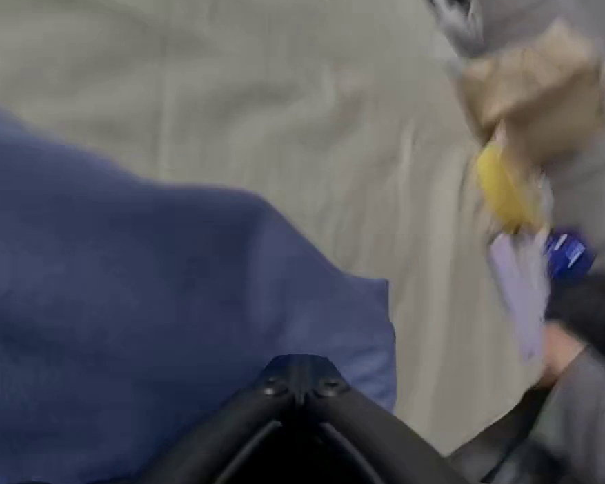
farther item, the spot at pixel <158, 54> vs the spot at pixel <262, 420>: The spot at pixel <158, 54>.
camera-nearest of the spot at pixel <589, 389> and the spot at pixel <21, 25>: The spot at pixel <21, 25>.
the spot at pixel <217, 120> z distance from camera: 0.19 meters.
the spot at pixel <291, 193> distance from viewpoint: 0.22 meters.
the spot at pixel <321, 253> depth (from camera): 0.21 meters.
